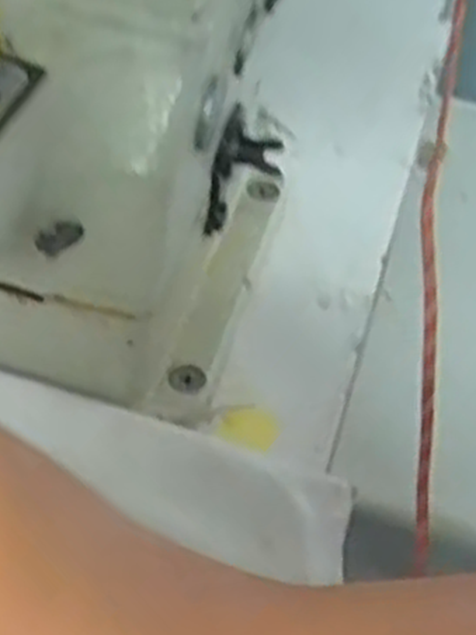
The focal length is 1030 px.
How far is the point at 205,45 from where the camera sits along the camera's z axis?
0.318 metres

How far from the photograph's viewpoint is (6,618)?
0.472 feet

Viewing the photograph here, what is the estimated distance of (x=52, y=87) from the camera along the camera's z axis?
11.64 inches

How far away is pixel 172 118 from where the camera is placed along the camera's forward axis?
0.317m

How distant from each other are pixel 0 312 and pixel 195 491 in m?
0.097

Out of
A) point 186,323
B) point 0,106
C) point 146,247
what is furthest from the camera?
point 186,323

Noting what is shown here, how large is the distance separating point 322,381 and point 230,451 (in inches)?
2.93

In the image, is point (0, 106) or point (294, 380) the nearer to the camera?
point (0, 106)

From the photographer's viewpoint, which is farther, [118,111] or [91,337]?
[91,337]

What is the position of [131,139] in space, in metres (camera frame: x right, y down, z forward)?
(-0.032, -0.052, 0.313)

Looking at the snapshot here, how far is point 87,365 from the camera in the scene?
37.8 cm

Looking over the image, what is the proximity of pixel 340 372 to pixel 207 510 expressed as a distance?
11.4cm

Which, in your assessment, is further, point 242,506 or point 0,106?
point 242,506

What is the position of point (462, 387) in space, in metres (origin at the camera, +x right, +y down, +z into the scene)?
(0.221, 0.070, 1.038)

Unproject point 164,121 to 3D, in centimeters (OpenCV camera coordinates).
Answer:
(-2.2, -5.8, 31.5)

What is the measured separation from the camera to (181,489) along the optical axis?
1.167 feet

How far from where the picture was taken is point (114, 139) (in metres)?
0.311

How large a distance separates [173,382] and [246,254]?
0.256 feet

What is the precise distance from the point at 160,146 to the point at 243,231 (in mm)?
149

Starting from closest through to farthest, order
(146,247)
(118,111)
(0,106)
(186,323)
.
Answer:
(0,106) < (118,111) < (146,247) < (186,323)

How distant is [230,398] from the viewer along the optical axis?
425mm

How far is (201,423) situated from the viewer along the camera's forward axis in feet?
1.348

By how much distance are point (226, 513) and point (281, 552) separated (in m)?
0.023
